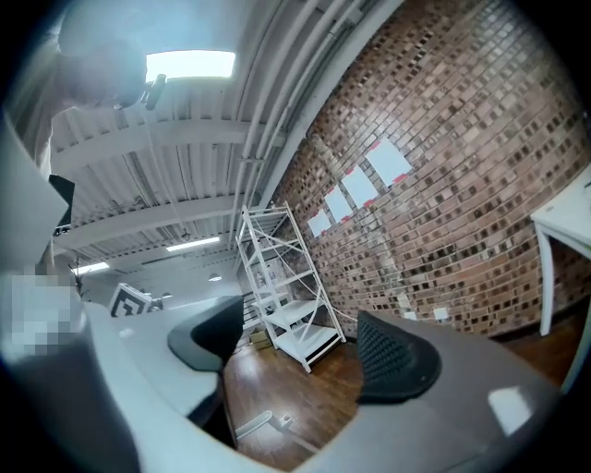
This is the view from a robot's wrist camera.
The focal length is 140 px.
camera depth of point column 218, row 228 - 374.1 cm
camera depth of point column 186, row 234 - 233.8 cm
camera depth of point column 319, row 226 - 148.8 cm
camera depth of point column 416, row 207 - 72.1 cm
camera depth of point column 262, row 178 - 247.6 cm
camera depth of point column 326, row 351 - 130.5 cm
